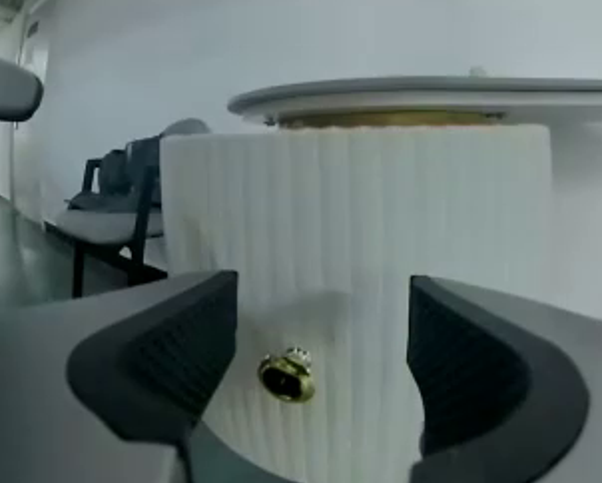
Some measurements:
Operator: Camera distance of the surface at column 369, row 16? Report lengths in inches. No need to be exact. Answer in JSON.
Robot: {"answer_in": 28}
Operator: From the viewpoint of this shot, is the surface at column 254, row 14 under 10 in away? Answer in JSON.
Robot: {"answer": false}
Operator: How far back from the lens is the surface at column 282, row 68? Report lengths in inches. No need to be exact. Answer in JSON.
Robot: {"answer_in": 35}
Operator: What depth would a depth sensor at the camera report for the surface at column 357, row 90? Report lengths in inches. No need to be exact. Answer in JSON.
Robot: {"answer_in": 10}
Operator: Estimate the camera's range to the surface at column 170, row 70. Report lengths in inches. No need to be exact. Answer in JSON.
Robot: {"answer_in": 44}
Operator: Is the surface at column 581, row 210 more distant from the camera than 50 in? Answer in JSON.
Robot: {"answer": false}
Operator: Need depth of the surface at column 411, row 66 from the camera. Report lengths in inches. No need to be exact. Answer in JSON.
Robot: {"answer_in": 28}
